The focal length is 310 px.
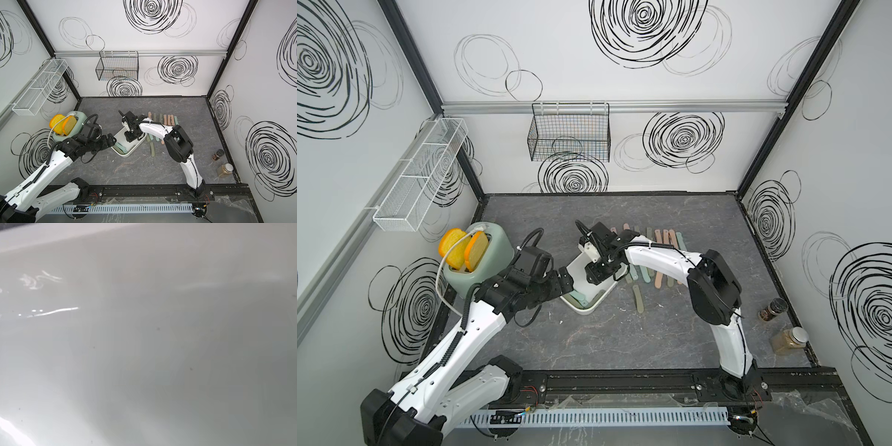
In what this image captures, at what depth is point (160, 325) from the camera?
5.61 inches

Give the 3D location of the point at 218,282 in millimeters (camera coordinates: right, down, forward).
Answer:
(28, -21, 143)

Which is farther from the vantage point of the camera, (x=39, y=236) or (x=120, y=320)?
(x=120, y=320)

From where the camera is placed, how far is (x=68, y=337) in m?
0.141

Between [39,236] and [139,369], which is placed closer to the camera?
[39,236]

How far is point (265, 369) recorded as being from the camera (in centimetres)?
14.4

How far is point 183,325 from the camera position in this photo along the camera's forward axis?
14.3cm

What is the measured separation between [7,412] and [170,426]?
78 mm

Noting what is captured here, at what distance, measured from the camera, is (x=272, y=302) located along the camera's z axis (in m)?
0.144

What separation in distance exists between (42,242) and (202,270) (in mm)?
82

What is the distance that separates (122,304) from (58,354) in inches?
1.48

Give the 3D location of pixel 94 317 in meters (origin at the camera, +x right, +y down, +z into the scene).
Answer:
(-0.026, -0.007, 0.142)

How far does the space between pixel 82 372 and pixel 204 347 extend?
0.055m

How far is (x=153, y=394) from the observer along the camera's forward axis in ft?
0.467

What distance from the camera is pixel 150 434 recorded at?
14.2 cm

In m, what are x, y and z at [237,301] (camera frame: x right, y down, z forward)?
(0.035, -0.013, 0.143)

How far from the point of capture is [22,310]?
0.463 feet

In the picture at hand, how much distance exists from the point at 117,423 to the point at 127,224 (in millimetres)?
91

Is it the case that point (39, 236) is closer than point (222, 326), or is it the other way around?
point (39, 236)

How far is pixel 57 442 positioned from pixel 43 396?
0.021 metres

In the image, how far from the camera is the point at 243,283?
143mm
